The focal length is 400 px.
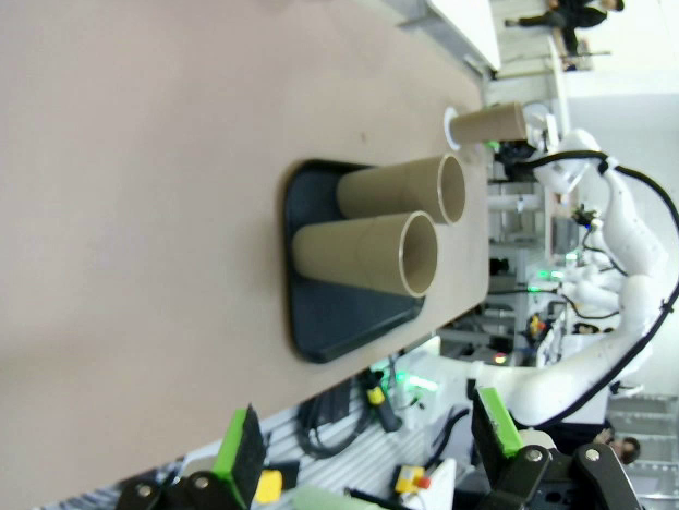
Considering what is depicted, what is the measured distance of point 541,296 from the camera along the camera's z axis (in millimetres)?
2295

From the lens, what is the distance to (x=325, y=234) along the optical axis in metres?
0.44

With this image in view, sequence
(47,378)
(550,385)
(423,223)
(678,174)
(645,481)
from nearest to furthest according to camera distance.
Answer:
(47,378) → (423,223) → (550,385) → (645,481) → (678,174)

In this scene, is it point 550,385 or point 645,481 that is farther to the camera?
point 645,481

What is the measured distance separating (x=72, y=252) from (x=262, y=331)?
0.759ft

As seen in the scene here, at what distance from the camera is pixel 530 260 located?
2.40m

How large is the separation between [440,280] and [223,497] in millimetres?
759

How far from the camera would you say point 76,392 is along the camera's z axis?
0.28 metres

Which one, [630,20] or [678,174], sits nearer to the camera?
[630,20]

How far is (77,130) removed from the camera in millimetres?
274

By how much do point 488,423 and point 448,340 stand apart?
286.3 centimetres

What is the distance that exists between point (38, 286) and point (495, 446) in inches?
12.90

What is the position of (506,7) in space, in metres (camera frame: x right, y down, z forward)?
(1.696, -2.539, 3.254)

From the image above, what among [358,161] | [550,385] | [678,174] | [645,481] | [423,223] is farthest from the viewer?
[678,174]

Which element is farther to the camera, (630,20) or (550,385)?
(630,20)

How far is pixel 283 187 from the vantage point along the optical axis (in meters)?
0.47

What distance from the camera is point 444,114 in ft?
2.66

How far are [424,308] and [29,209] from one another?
0.67 m

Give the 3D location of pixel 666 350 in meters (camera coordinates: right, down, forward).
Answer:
(3.765, 1.094, 3.363)

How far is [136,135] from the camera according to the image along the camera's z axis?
1.045ft

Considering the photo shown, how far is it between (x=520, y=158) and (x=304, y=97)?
2.037ft

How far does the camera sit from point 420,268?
1.427ft

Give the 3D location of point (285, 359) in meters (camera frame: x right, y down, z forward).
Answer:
(-0.067, 0.127, 0.471)
